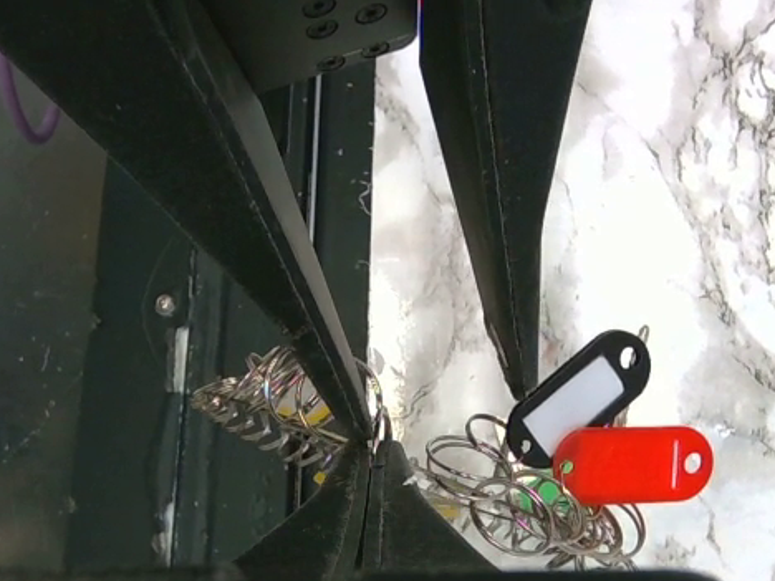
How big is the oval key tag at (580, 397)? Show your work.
True size ≈ 4.7 cm
Edges: (515, 453), (644, 344)
Size in pixels = √((644 - 515)² + (453 - 344)²) = 169 px
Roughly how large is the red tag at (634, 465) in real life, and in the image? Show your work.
True size ≈ 4.7 cm
Edges: (553, 465), (712, 465)
Size in pixels = 712 - 553 = 159 px
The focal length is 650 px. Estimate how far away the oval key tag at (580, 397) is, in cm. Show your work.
Depth = focal length · true size / size in pixels = 650 · 4.7 / 169 = 18.1 cm
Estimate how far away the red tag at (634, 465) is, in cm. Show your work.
Depth = focal length · true size / size in pixels = 650 · 4.7 / 159 = 19.2 cm
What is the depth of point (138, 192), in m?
0.38
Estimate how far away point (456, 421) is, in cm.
31.5
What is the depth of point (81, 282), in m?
0.38
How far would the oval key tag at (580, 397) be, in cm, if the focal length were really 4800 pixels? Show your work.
Depth = focal length · true size / size in pixels = 4800 · 4.7 / 169 = 133.5 cm
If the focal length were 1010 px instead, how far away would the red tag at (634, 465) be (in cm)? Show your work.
Depth = focal length · true size / size in pixels = 1010 · 4.7 / 159 = 29.9 cm
